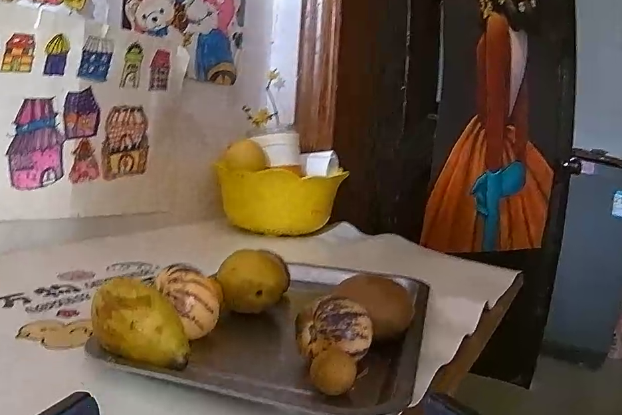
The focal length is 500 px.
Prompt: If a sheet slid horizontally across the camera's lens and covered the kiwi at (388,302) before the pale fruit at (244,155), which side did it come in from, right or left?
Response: Right.

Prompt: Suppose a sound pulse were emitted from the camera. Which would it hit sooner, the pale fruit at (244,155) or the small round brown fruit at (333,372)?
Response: The small round brown fruit.

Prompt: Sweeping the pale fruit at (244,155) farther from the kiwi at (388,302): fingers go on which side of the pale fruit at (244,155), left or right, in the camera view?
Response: Right.

